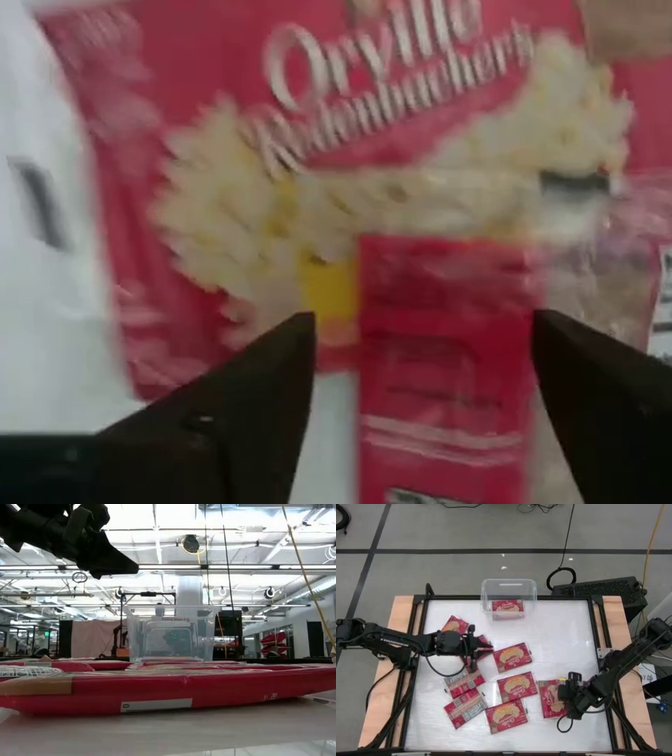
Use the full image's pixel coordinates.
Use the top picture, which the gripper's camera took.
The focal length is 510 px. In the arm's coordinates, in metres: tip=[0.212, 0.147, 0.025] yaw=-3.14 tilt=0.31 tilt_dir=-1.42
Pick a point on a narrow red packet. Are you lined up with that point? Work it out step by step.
Narrow red packet: at (444, 368)
Spot straight below the gripper: (421, 327)
Gap right in the image ~ 0.005 m
Gap up in the image ~ -0.009 m
Image right, in the arm's axes = (cos(yaw), sin(yaw)) = (cos(-3.14), sin(-3.14)) = (-1.000, -0.002)
Image up, in the arm's axes = (-sin(yaw), cos(yaw)) = (0.002, -1.000)
Move = gap right * image right + gap up * image up = 0.005 * (-1.000, -0.002) + (-0.009) * (0.002, -1.000) = (-0.005, 0.009) m
Target = tip + move = (0.212, 0.147) + (-0.005, 0.009) = (0.207, 0.156) m
Distance to move = sqrt((-0.005)**2 + 0.009**2) = 0.010 m
Lined up (within 0.02 m)? 0.010 < 0.02, so yes
